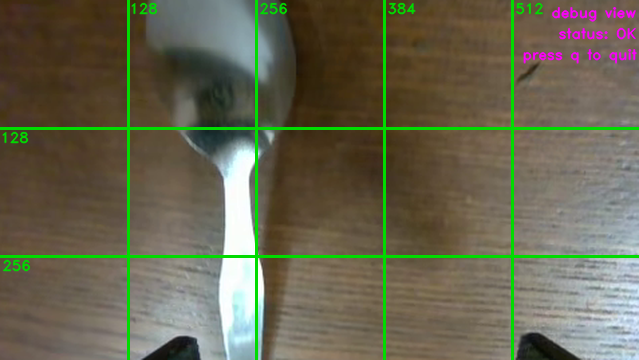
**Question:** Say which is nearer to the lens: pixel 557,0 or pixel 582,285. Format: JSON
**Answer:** {"estimate": "pixel 557,0"}

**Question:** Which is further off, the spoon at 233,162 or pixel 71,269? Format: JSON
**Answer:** {"estimate": "pixel 71,269"}

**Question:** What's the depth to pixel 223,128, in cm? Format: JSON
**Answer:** {"estimate_cm": 10}

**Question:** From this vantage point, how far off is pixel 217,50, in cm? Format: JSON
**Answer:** {"estimate_cm": 9}

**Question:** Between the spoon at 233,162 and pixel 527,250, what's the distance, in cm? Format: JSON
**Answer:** {"estimate_cm": 7}

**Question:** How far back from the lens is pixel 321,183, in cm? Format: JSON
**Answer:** {"estimate_cm": 11}

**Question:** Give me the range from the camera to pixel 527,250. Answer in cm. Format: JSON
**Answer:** {"estimate_cm": 10}

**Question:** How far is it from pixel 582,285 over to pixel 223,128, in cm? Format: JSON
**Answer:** {"estimate_cm": 10}

